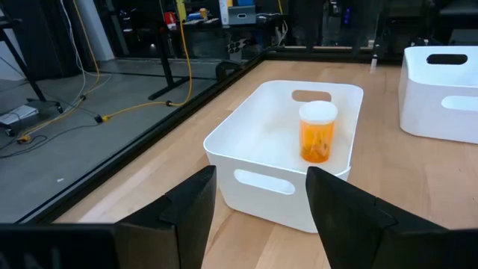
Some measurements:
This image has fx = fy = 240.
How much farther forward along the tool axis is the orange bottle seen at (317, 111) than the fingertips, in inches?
7.7 inches
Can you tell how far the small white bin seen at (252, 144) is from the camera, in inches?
13.8 inches
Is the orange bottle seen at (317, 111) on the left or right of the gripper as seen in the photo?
right
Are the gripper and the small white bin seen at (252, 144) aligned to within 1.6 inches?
no
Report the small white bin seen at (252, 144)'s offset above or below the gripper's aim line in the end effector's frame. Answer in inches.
down: 3.0 inches
